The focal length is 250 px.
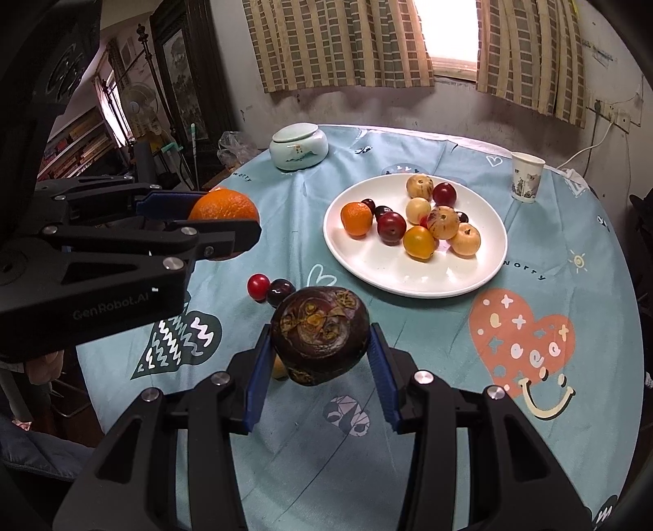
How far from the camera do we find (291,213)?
15.94 inches

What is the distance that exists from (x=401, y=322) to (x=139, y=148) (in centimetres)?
224.6

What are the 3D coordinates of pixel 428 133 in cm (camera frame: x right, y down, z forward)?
(28.5, -36.1, 57.0)

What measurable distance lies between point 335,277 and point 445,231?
145mm

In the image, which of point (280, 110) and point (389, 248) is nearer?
point (389, 248)

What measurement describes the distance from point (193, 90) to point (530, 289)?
182.8cm

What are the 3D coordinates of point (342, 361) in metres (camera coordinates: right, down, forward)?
(0.008, 0.038, 0.097)

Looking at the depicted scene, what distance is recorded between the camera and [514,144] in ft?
2.426

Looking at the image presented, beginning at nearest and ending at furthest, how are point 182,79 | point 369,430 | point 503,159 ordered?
1. point 369,430
2. point 503,159
3. point 182,79

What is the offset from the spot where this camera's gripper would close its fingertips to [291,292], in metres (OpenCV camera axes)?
(-0.039, -0.007, 0.162)

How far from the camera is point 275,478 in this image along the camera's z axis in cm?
16.4

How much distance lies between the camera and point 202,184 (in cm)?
164.2

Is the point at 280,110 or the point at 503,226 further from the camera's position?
the point at 280,110

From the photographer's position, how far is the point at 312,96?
1.094m

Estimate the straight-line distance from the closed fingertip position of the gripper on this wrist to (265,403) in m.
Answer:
0.145

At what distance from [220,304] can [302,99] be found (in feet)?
4.136

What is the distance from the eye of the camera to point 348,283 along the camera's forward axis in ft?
0.979

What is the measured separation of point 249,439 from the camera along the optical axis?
0.192 meters

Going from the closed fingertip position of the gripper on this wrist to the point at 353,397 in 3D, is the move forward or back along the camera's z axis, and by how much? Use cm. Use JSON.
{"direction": "forward", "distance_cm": 8.2}

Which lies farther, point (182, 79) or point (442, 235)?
point (182, 79)

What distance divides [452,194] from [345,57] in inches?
34.27

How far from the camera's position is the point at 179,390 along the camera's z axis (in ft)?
0.754

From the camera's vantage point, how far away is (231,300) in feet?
1.029

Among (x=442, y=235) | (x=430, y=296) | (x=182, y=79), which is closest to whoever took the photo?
(x=430, y=296)

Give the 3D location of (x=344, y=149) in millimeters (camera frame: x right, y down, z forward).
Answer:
(51, -280, 554)

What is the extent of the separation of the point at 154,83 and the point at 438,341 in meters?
2.280

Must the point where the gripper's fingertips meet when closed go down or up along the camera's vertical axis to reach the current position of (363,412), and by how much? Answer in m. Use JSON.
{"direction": "down", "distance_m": 0.097}
